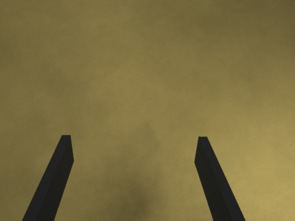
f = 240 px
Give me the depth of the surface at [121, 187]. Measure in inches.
6.6 in

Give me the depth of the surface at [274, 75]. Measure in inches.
7.8 in

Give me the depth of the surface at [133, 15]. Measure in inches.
8.7 in

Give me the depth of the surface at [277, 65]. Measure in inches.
7.9 in

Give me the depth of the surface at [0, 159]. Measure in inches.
6.9 in

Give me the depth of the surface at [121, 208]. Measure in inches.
6.4 in

